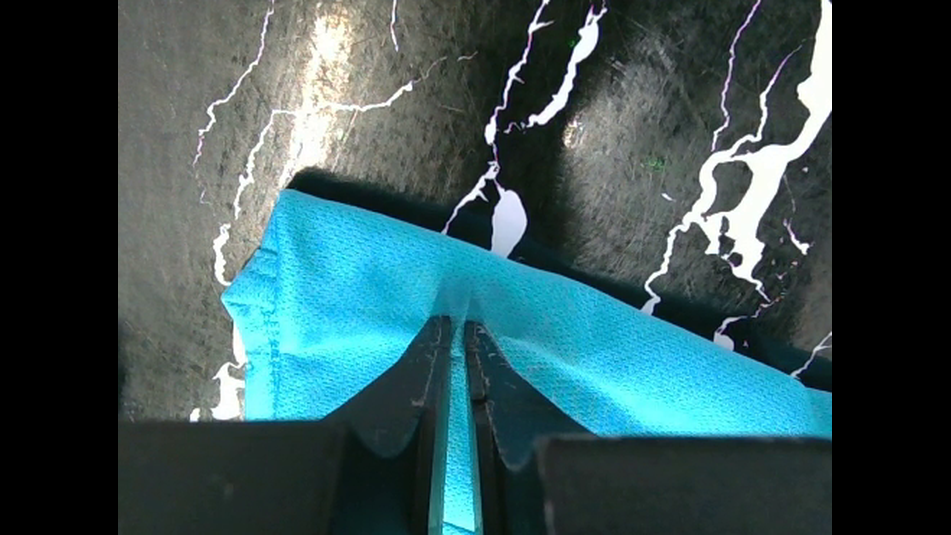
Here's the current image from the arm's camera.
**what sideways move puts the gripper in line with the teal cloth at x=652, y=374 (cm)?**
4.8 cm to the right

